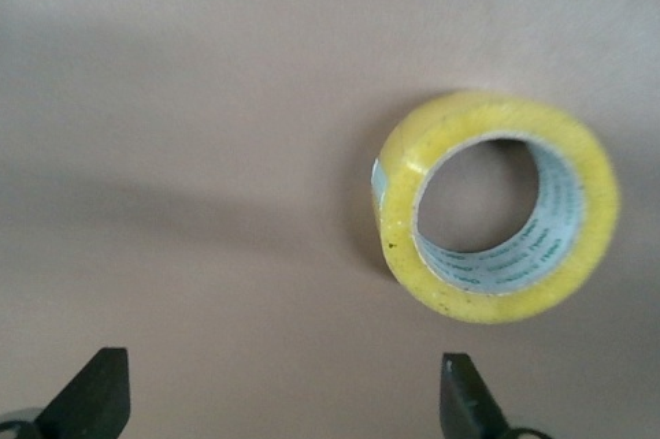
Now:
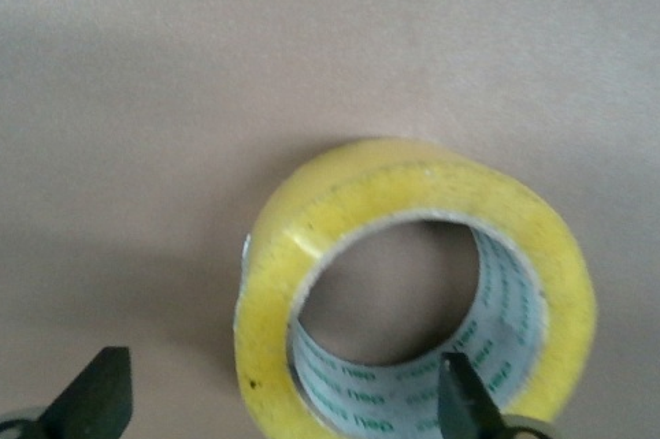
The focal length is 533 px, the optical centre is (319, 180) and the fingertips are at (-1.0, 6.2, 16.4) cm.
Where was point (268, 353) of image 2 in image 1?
[402, 225]
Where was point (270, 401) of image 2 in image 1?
[401, 257]
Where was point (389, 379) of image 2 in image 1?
[474, 259]
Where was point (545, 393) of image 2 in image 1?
[584, 255]
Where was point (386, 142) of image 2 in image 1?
[472, 92]
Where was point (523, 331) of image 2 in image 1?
[569, 216]
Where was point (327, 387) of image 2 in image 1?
[434, 258]
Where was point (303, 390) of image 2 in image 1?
[421, 253]
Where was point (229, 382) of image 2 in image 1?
[363, 261]
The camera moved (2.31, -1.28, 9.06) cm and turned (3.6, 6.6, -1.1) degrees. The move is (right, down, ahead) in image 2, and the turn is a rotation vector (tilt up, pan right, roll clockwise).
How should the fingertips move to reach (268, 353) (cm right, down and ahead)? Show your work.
Same point in image 1: (402, 225)
Lens distortion: small
With the camera's turn undone = (402, 225) rotated by (-3.6, -6.6, 1.1) degrees = (339, 259)
Shift in y = 259 - 353 = -94 px
Pixels from centre = 259 - 180 = 79 px
Depth = (focal length * move down - pixels from centre * move ahead) / shift = (533 * (-1.28) - 79 * 9.06) / (-94) = (-682.24 - 715.74) / (-94) = -1397.98 / (-94) = 14.9 cm
Right of the camera = (x - centre x) * depth / focal length = (268 - 319) * 14.9 / 533 = -1.4 cm
Down from the camera = (y - centre y) * depth / focal length = (353 - 180) * 14.9 / 533 = 4.8 cm
From the fingertips = (right, down, depth) - fingertips = (-1.4, 4.8, 14.9) - (-1.0, 6.2, 16.4) = (-0.4, -1.4, -1.5) cm
If I closed now, would that point be between the fingertips? maybe
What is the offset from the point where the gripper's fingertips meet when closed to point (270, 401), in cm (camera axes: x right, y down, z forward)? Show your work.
Same point in image 1: (401, 257)
Lens distortion: small
With the camera's turn undone = (401, 257) rotated by (-3.6, -6.6, 1.1) degrees = (338, 292)
Shift in y = 292 - 401 = -109 px
Pixels from centre = 292 - 180 = 112 px
Depth = (focal length * move down - pixels from centre * move ahead) / shift = (533 * (-1.28) - 112 * 9.06) / (-109) = (-682.24 - 1014.72) / (-109) = -1696.96 / (-109) = 15.6 cm
Right of the camera = (x - centre x) * depth / focal length = (270 - 319) * 15.6 / 533 = -1.4 cm
Down from the camera = (y - centre y) * depth / focal length = (401 - 180) * 15.6 / 533 = 6.5 cm
From the fingertips = (right, down, depth) - fingertips = (-1.4, 6.5, 15.6) - (-1.0, 6.2, 16.4) = (-0.4, 0.3, -0.8) cm
If I closed now, would that point be between the fingertips? yes
